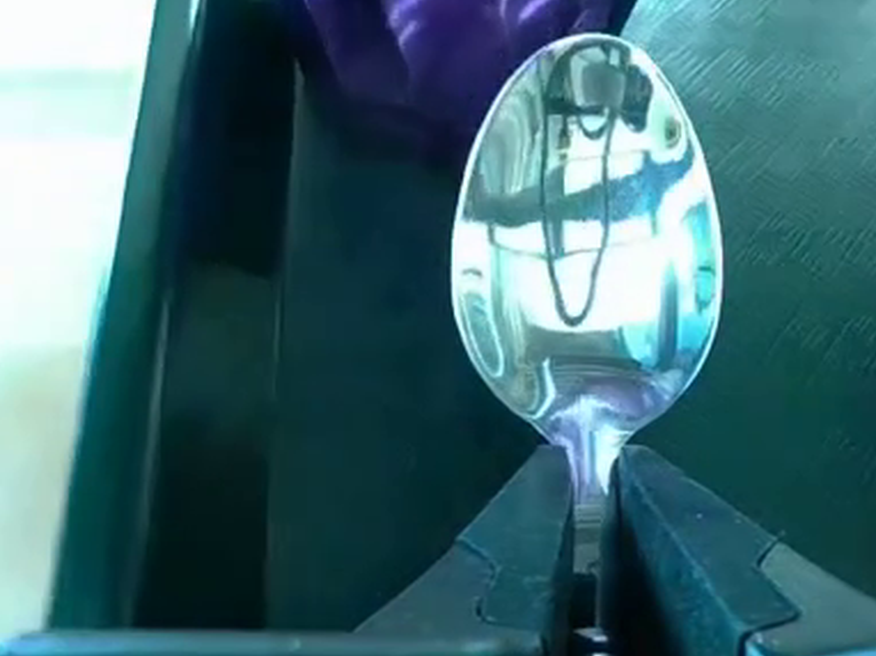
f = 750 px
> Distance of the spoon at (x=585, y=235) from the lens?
101 mm from the camera.
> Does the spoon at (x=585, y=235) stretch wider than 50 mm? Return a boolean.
False
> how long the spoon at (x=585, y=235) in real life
It measures roughly 67 mm.
